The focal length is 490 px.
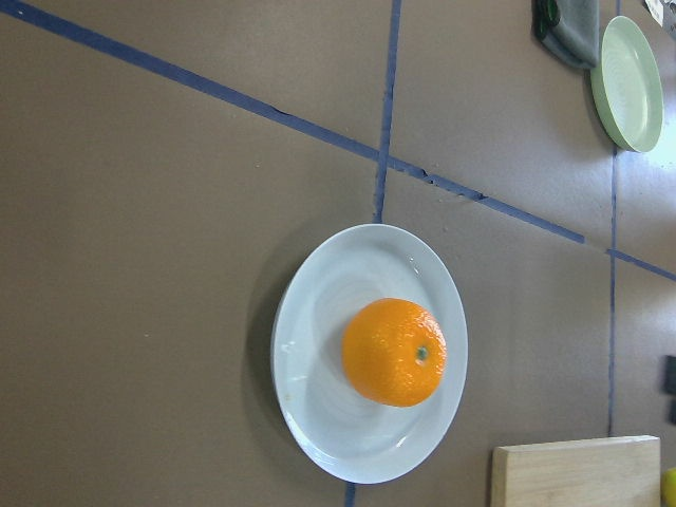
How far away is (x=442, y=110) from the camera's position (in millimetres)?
453

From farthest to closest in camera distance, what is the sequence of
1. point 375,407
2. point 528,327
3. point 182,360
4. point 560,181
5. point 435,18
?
point 560,181 > point 528,327 > point 435,18 > point 375,407 > point 182,360

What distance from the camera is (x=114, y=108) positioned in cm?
28.3

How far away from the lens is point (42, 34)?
263 mm

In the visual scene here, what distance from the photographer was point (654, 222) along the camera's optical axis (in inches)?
28.30

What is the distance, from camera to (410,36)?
1.425ft

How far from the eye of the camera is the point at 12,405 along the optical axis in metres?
0.244

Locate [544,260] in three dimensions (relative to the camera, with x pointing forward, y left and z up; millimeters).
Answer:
(537, -225, -4)

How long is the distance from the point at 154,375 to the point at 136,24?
0.684ft

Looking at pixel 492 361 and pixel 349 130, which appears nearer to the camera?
pixel 349 130

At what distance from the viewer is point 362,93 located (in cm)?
39.7

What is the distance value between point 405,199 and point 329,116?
96mm

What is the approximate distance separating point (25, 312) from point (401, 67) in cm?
33.7

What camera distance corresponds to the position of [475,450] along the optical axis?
44.9 centimetres

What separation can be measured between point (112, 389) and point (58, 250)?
81 millimetres

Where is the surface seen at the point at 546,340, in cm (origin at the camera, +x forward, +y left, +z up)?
(52.9, -22.4, -9.1)

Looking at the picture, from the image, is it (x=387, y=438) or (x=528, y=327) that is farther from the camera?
(x=528, y=327)

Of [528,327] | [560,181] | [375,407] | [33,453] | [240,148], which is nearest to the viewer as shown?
[33,453]

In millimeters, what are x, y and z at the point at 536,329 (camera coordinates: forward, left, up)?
(519, -208, -77)

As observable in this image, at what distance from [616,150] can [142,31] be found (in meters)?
0.613

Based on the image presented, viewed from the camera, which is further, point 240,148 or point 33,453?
point 240,148

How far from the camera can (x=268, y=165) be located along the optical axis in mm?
340

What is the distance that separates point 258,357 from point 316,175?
0.137 metres
